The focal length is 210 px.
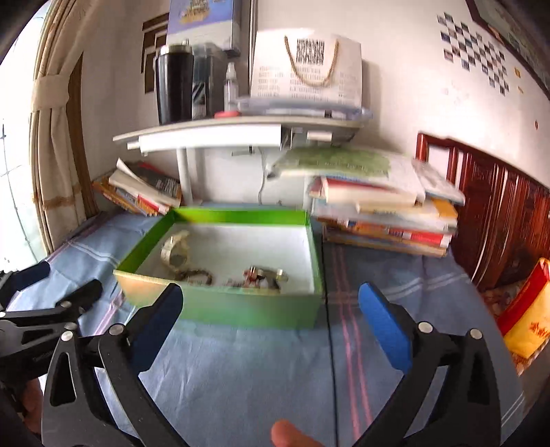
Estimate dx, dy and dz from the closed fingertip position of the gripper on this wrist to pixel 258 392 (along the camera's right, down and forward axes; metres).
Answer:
(-0.015, 0.144, 0.044)

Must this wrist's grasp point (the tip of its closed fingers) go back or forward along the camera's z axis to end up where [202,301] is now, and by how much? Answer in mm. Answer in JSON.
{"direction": "forward", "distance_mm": 100}

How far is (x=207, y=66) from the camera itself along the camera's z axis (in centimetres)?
34.1

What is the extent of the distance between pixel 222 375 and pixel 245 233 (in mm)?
273

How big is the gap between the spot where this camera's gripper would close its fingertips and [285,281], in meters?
0.208

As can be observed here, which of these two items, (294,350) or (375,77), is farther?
(375,77)

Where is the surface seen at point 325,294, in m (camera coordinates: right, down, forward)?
(0.082, 0.109, 0.304)

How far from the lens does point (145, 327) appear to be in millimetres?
65

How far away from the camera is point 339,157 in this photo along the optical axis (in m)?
0.368

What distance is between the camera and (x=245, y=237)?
1.374ft

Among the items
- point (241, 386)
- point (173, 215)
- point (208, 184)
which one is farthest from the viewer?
point (208, 184)

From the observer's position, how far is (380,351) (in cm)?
20.3

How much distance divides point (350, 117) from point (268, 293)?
0.279 m

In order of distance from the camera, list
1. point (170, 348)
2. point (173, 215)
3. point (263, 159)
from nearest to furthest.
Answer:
point (170, 348)
point (173, 215)
point (263, 159)

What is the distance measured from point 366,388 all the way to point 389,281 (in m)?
0.189

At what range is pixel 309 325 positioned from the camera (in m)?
0.243

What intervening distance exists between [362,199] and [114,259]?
498 mm

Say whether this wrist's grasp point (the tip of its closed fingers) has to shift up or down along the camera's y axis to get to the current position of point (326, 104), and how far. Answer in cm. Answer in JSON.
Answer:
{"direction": "up", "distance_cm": 22.5}

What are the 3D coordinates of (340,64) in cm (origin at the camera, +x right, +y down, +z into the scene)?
(14.3, -33.3, 33.5)

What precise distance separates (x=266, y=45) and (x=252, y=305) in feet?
1.591

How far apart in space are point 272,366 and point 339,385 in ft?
0.265

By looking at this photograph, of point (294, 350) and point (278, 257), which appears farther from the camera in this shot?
point (278, 257)

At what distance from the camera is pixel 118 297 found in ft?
0.887

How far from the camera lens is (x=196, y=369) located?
0.193 meters

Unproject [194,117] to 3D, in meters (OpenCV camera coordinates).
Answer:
(-0.166, -0.227, 0.390)

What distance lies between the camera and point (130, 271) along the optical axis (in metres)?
0.265
